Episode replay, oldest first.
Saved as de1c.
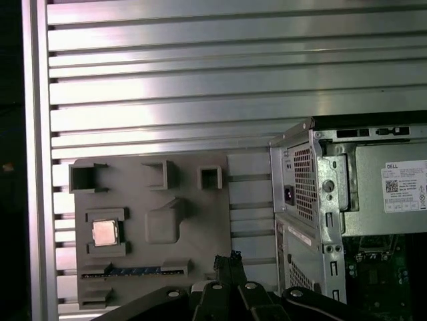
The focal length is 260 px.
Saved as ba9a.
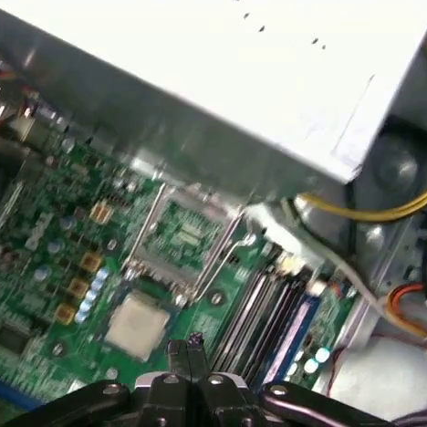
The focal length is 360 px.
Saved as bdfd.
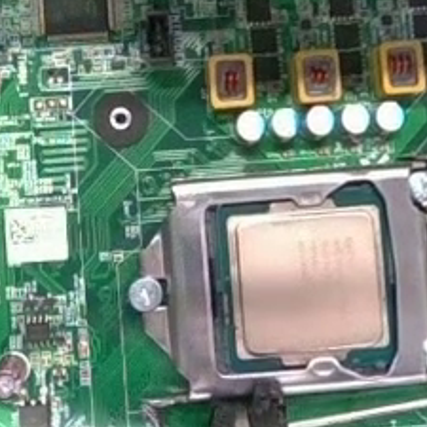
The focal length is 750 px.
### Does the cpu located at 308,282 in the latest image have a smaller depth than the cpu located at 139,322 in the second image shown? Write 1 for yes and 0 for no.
1

